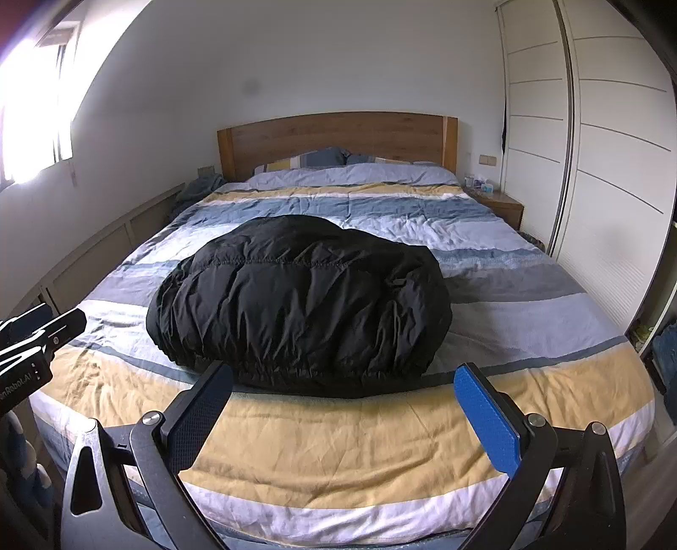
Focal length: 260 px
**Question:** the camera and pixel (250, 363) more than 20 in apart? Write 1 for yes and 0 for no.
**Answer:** 0

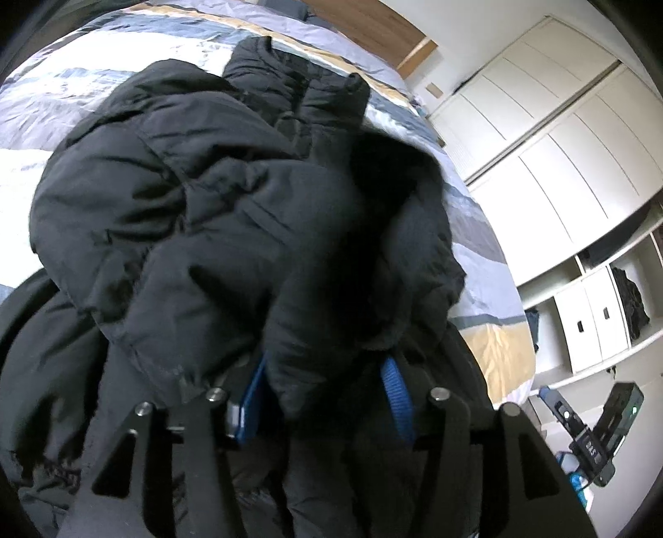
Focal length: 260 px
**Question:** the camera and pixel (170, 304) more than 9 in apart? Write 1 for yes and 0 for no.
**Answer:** 0

